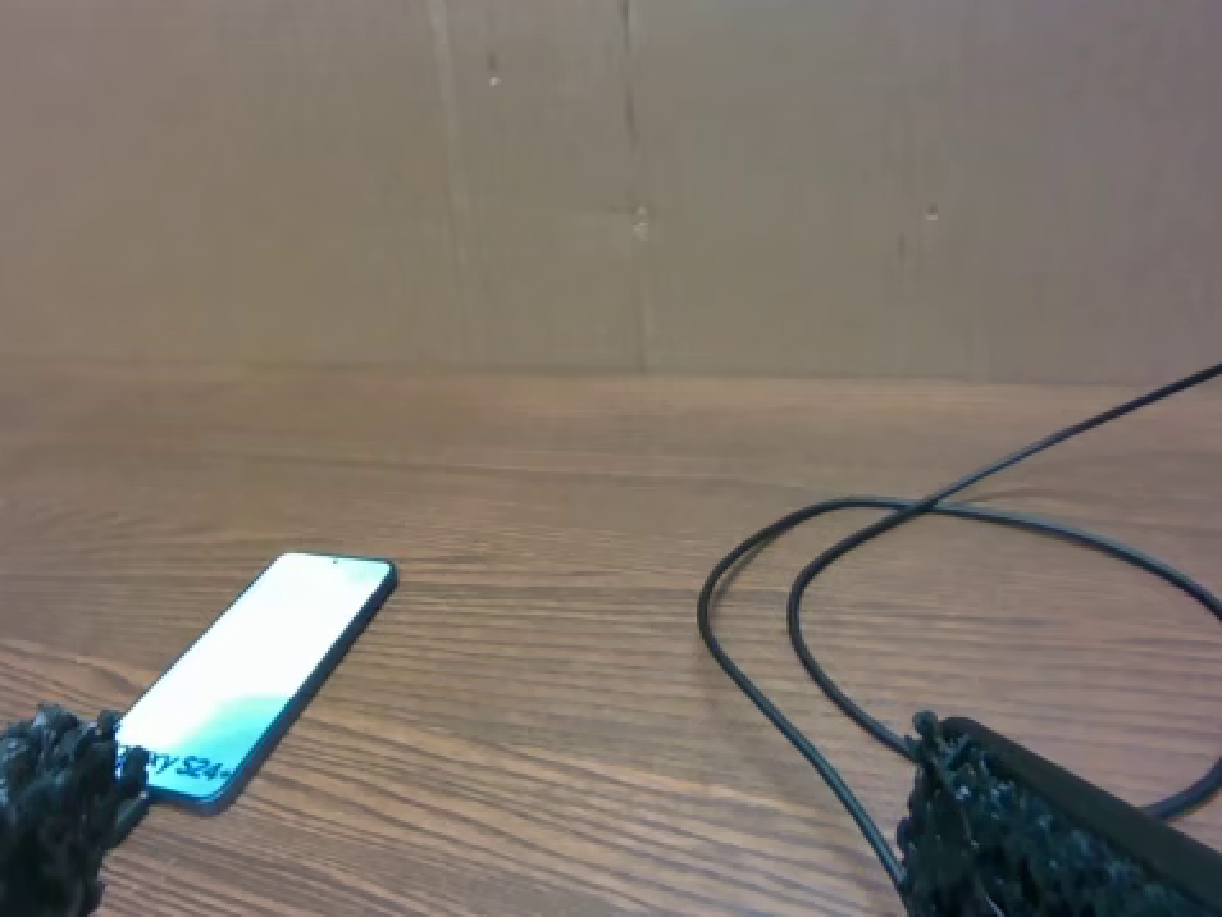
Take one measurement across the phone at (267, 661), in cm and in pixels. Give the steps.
Real size ≈ 15.3 cm
Edges: (149, 789), (364, 558)
Size in the image = sqrt((364 - 149)^2 + (789 - 558)^2) = 316 px
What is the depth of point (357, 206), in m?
0.676
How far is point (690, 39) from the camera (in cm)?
53.6
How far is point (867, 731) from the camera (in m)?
0.316
